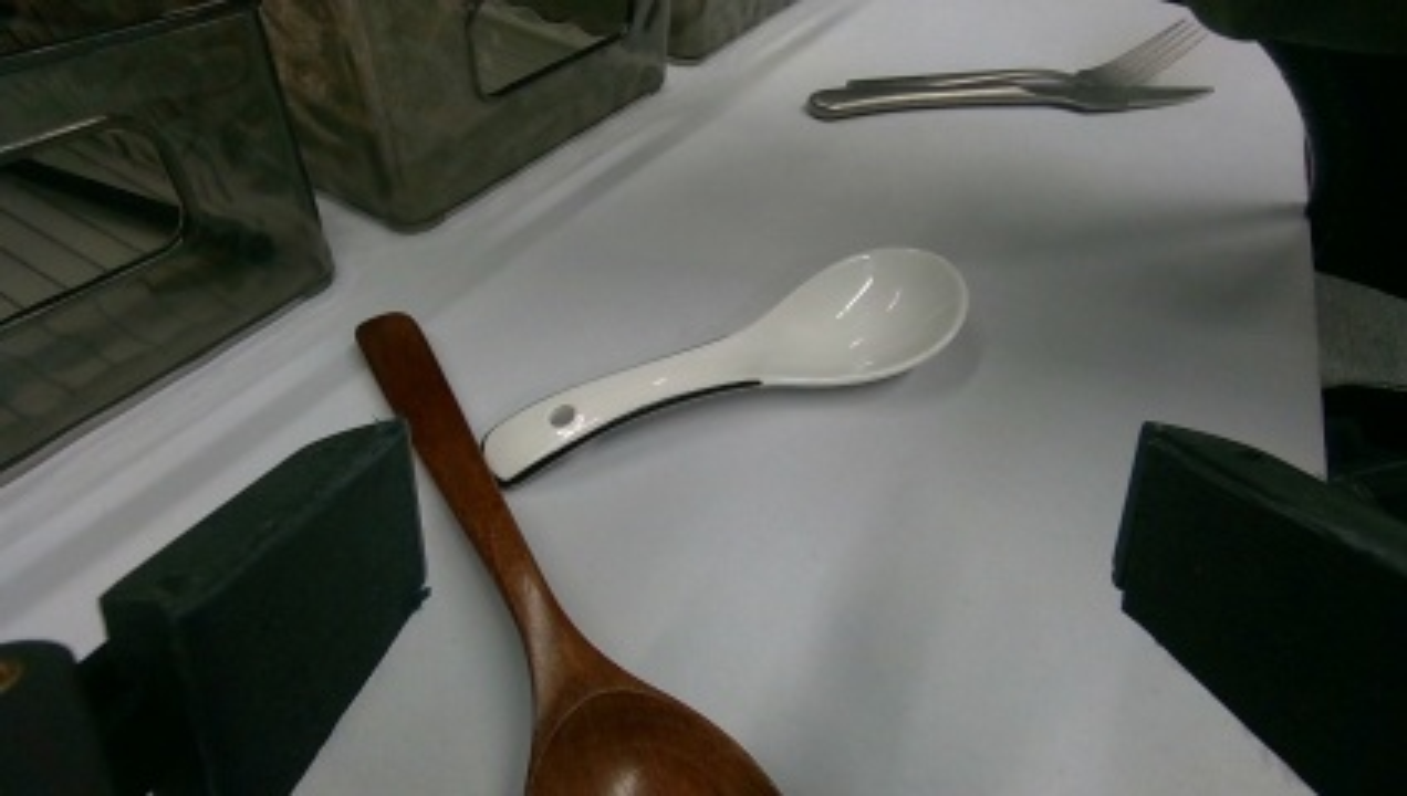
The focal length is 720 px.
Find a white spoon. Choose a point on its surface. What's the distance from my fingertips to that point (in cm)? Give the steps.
Where the fingertips would meet: at (765, 446), depth ≈ 11.4 cm
White spoon: at (871, 316), depth ≈ 20.3 cm
Ahead = object depth - fingertip depth = 20.3 - 11.4 = 8.9 cm
Right of the fingertips ≈ 3.7 cm
Down from the fingertips ≈ -3.1 cm
Straight-line distance = √(ahead² + right² + down²) = √(8.9² + 3.7² + (-3.1)²) = 10.1 cm
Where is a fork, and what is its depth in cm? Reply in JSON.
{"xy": [1156, 54], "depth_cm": 39.5}
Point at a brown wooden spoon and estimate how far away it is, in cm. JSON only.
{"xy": [622, 741], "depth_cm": 12.0}
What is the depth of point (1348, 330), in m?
0.244
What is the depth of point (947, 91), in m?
0.329
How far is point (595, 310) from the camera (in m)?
0.211
